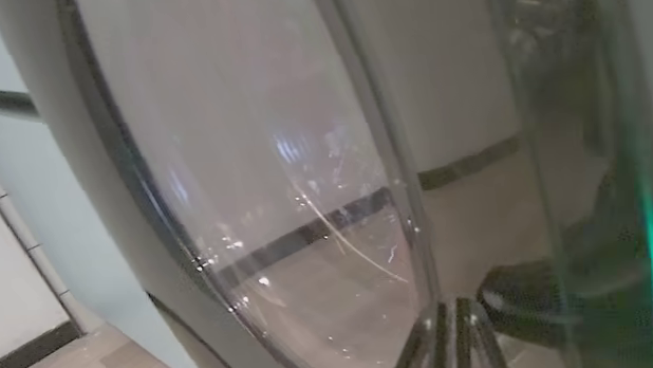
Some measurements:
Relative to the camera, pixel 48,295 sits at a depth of 112 cm.
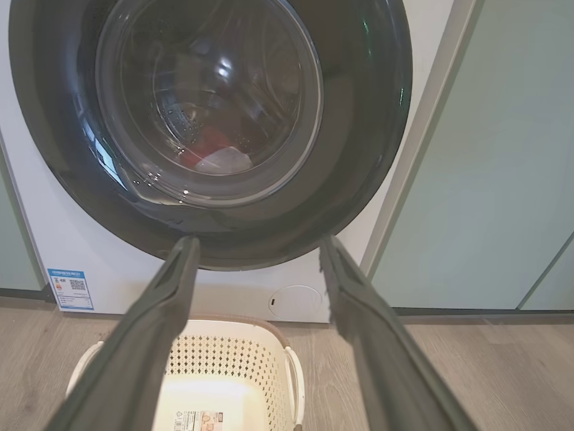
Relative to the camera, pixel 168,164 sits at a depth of 47 cm.
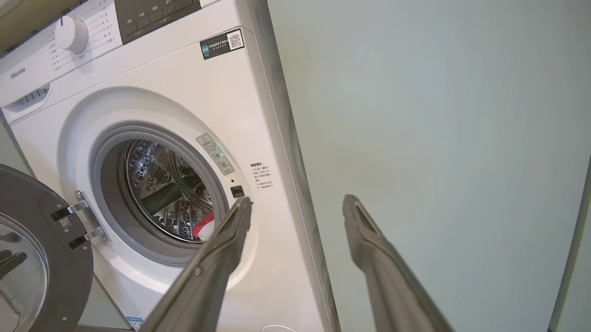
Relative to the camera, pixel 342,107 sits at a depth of 33 cm.
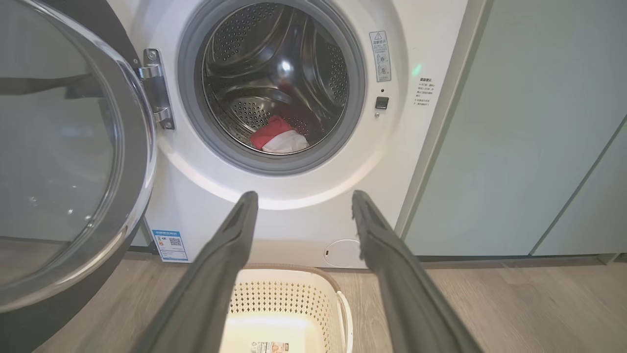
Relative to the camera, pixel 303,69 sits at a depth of 68 cm.
